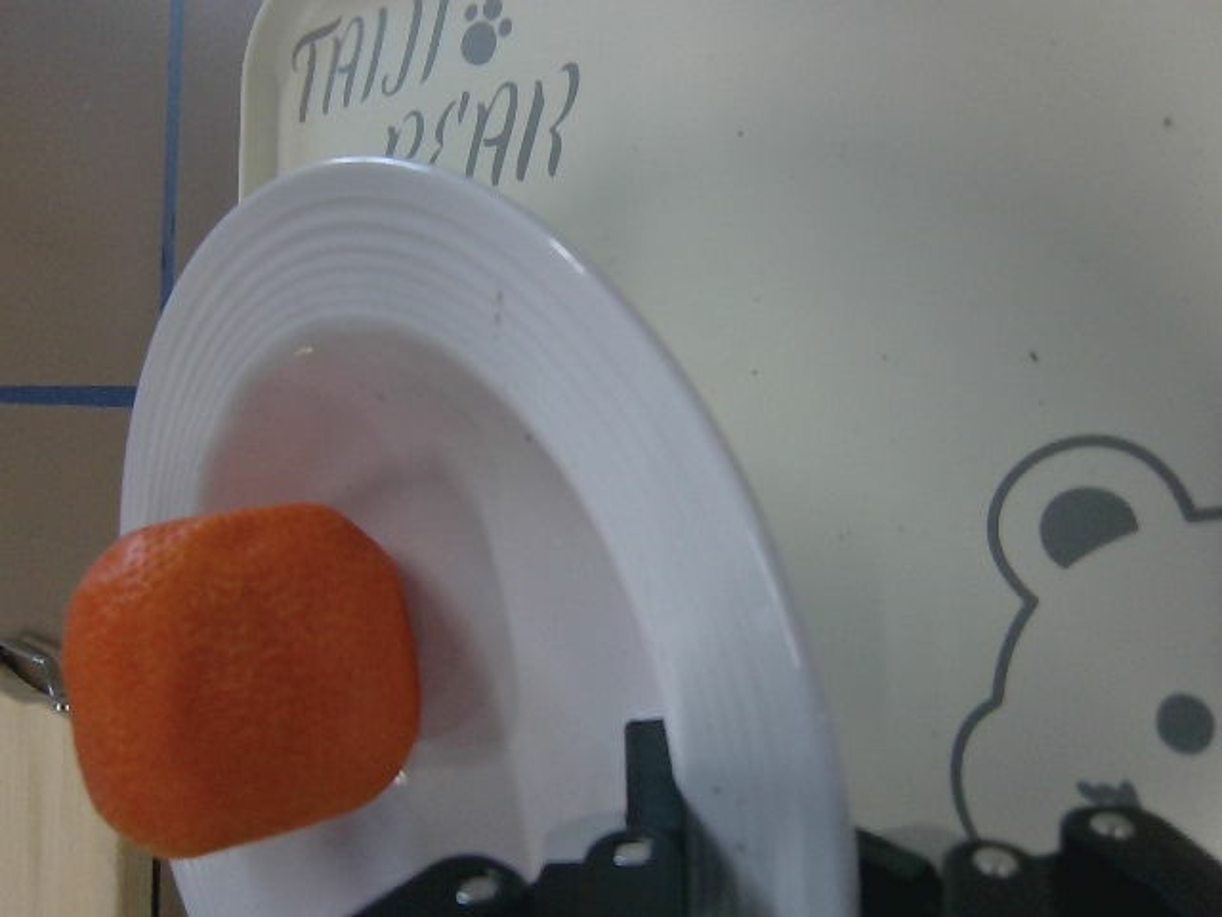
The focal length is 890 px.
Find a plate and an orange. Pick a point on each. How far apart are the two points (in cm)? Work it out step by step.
Plate: pixel (384, 348), depth ≈ 16.3 cm
Orange: pixel (239, 654), depth ≈ 16.9 cm
Difference in the image plane ≈ 6.4 cm
Depth difference = 16.9 - 16.3 = 0.6 cm
Distance = √(difference in the image plane² + depth difference²) = √(6.4² + 0.6²) = 6.4 cm
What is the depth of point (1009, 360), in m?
0.177
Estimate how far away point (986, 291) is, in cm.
18.0
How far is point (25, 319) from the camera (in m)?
0.457
